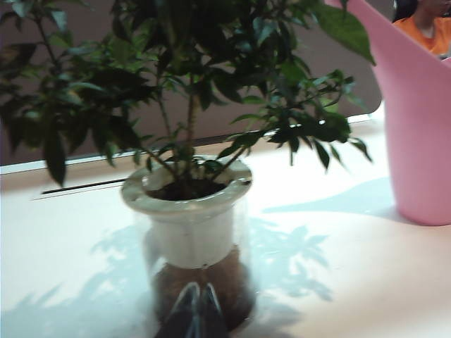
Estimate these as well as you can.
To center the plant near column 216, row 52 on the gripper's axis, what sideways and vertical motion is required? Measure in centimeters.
0.1 centimeters right, 5.4 centimeters up.
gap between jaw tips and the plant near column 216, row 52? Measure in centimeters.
11.2 centimeters.
